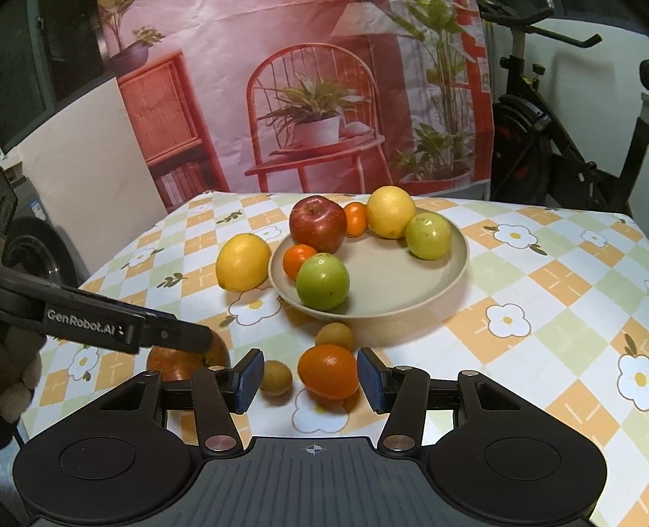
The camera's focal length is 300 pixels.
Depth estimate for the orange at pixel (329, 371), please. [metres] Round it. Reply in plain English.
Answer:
The orange at pixel (329, 371) has a depth from the camera of 0.18 m.
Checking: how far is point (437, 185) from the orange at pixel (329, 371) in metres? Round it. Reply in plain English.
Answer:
Taking depth into account, point (437, 185) and the orange at pixel (329, 371) are 1.07 m apart.
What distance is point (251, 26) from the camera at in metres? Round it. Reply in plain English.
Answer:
The camera sees point (251, 26) at a depth of 0.61 m.
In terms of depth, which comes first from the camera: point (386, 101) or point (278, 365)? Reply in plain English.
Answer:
Between point (278, 365) and point (386, 101), the nearer to the camera turns out to be point (278, 365).
